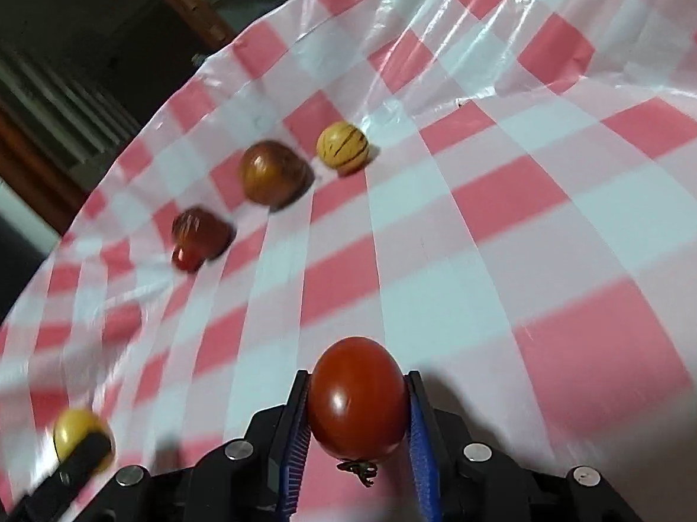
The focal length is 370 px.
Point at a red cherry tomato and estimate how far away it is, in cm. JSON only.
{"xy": [356, 403], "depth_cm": 10.0}
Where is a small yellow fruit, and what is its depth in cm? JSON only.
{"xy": [343, 145], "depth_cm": 29.6}
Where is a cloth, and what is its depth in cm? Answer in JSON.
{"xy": [580, 230], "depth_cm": 14.6}
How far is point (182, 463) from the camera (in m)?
0.207
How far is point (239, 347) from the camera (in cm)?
25.0
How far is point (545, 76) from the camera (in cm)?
22.2
